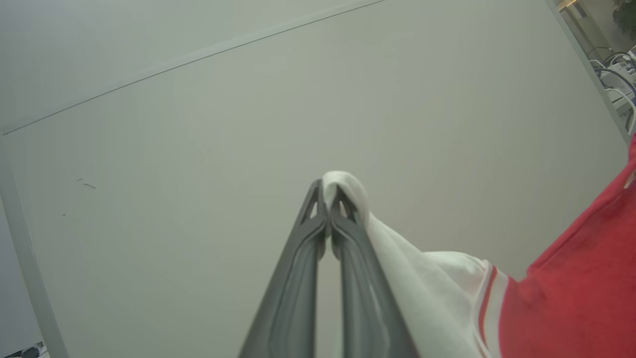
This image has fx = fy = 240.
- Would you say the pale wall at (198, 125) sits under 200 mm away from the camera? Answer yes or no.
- No.
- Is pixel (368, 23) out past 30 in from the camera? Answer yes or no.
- No.
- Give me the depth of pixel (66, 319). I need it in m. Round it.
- Close to 0.41 m.
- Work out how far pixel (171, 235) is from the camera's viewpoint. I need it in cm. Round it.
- About 40 cm from the camera.
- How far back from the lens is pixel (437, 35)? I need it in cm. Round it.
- 47 cm or so.
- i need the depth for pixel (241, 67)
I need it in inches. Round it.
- The camera is 18 in from pixel (241, 67).
